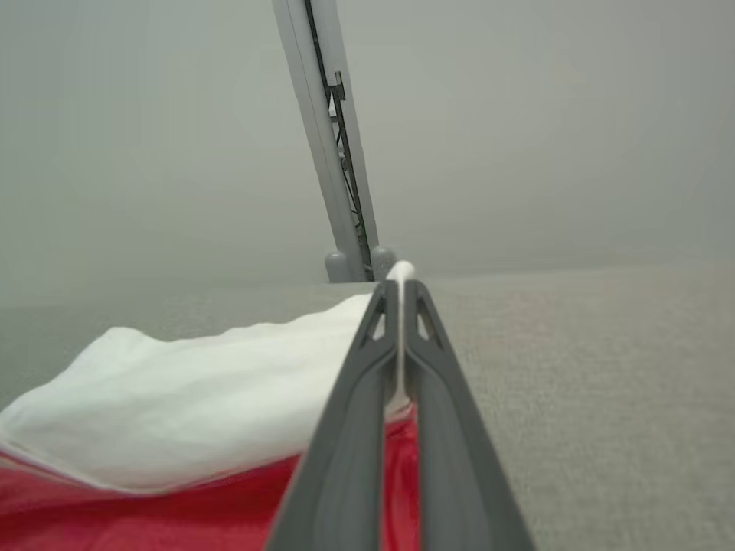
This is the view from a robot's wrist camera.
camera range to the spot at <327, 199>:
0.591 m
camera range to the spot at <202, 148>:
0.570 m
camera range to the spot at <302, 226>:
0.620 m
